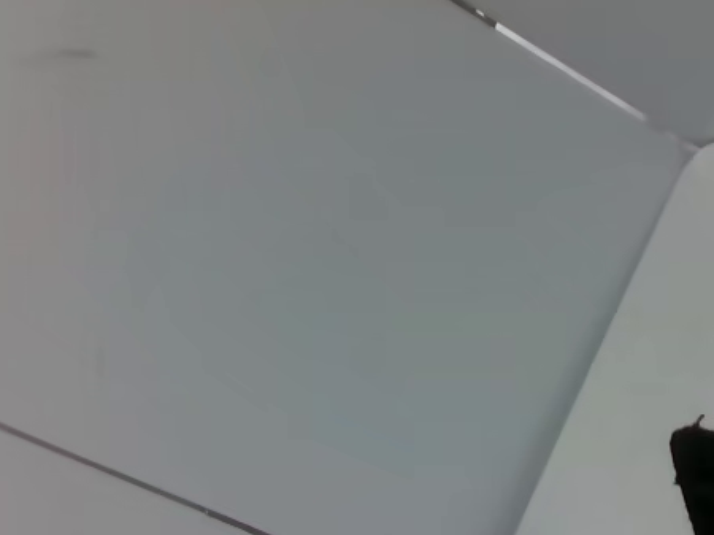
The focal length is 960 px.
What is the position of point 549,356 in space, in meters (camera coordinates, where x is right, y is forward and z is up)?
(0.147, 0.721, -0.068)

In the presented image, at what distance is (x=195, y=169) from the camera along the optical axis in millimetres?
654

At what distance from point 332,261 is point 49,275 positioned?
18.4 cm

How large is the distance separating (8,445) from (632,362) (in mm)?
428

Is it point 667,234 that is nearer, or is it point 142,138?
point 142,138

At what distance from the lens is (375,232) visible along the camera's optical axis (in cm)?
68.5

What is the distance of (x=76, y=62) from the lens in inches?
25.04

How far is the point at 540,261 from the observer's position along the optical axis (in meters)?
0.718

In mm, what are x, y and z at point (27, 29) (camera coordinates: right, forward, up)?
(-206, 630, 149)

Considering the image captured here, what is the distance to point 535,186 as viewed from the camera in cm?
71.5

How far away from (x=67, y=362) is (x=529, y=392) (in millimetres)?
327

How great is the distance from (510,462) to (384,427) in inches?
4.07

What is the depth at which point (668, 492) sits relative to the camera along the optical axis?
57.9 cm

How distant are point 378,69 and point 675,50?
202 mm

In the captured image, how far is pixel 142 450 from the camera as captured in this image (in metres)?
0.645

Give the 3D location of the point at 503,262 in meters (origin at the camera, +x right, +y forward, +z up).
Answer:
(0.109, 0.711, 0.004)

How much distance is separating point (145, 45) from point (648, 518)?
17.41 inches

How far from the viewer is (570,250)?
72.4 centimetres

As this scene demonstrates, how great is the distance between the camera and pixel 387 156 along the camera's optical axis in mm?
686

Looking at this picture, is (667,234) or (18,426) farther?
(667,234)

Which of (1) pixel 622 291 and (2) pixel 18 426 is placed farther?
(1) pixel 622 291
